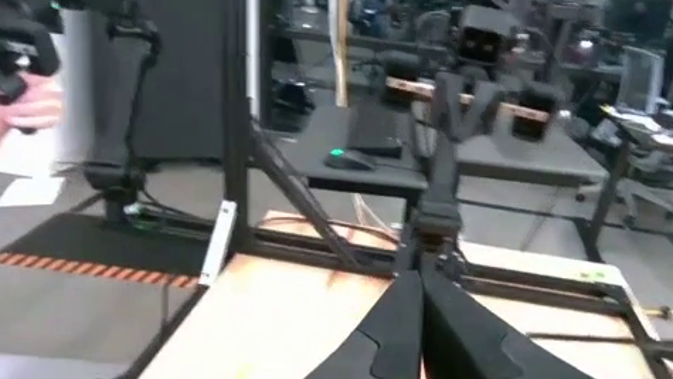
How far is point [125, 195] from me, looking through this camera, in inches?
36.8
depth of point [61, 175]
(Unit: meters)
3.349
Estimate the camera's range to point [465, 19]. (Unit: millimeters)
479
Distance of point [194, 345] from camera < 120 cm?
Yes
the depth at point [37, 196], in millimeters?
3057
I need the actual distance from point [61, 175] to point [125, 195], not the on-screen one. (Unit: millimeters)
2828
